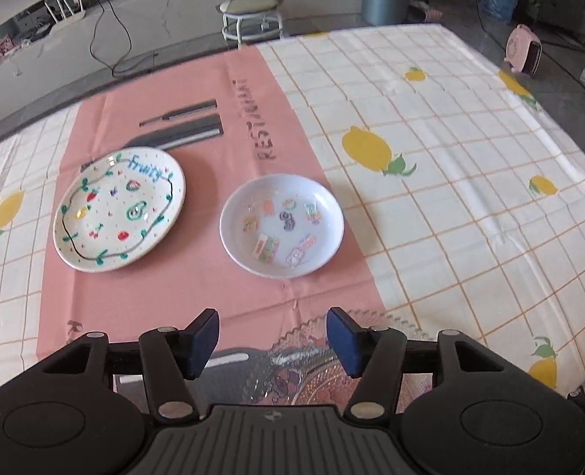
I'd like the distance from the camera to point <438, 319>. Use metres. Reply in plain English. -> Relative to the camera, point <438, 319> sits at a depth of 0.227 metres.
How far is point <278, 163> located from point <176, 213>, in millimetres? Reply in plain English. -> In the real scene, point <278, 163> and point <176, 213> are separated by 109 millimetres, point to point.
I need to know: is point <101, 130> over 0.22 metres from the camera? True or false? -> True.
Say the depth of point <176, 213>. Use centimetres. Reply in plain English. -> The range from the camera to point <176, 213> is 26.7 centimetres.
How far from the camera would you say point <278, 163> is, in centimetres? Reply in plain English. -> The distance between the lens and point <278, 163> is 31.2 centimetres.
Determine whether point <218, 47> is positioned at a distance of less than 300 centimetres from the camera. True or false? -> True.
